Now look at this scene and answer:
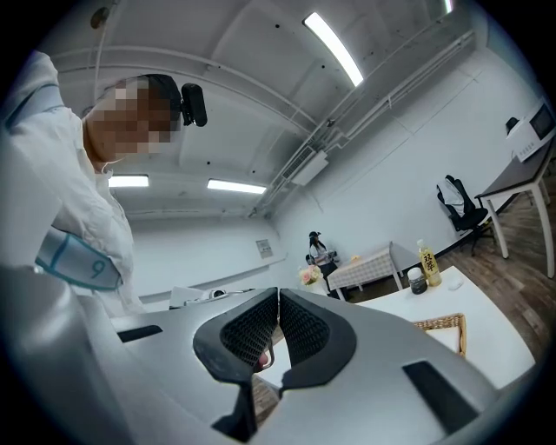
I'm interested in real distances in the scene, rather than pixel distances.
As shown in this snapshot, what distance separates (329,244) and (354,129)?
2.31 m

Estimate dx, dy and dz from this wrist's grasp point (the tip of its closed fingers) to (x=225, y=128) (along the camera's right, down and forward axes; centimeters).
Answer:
(-83.6, -154.1, 160.2)

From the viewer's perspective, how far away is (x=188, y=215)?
2589 mm

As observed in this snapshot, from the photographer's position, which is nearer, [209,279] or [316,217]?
[209,279]

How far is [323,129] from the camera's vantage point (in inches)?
84.89

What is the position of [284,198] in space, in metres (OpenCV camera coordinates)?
(0.146, -0.696, 3.666)

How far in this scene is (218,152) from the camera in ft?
6.57

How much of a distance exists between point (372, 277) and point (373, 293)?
79.7 cm

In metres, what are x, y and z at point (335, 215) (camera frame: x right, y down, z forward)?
(1.205, -0.154, 2.676)

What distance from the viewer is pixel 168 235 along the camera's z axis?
2.20 meters

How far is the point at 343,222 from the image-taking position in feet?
8.40

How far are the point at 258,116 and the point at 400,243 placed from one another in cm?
313.2

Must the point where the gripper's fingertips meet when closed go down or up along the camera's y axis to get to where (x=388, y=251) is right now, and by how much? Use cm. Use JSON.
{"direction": "down", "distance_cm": 29.0}

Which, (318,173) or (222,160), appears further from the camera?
(318,173)

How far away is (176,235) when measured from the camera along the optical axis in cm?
230.3

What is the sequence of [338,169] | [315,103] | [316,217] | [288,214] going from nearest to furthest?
[315,103] → [338,169] → [316,217] → [288,214]

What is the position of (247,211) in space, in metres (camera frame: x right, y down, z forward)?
(-0.851, -0.306, 3.408)

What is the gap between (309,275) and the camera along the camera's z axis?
61.9 centimetres

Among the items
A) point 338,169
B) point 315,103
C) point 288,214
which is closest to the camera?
point 315,103

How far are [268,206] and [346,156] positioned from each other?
7.907ft

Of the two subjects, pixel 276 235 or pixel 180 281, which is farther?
pixel 276 235

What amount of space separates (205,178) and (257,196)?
147.1cm

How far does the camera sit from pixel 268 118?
1724mm

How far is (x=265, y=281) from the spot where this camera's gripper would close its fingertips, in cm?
326.1

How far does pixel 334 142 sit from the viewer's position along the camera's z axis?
208.2cm

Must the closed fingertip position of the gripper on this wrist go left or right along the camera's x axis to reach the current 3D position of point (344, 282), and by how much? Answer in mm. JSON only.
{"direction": "right", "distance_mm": 933}

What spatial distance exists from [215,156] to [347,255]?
3171mm
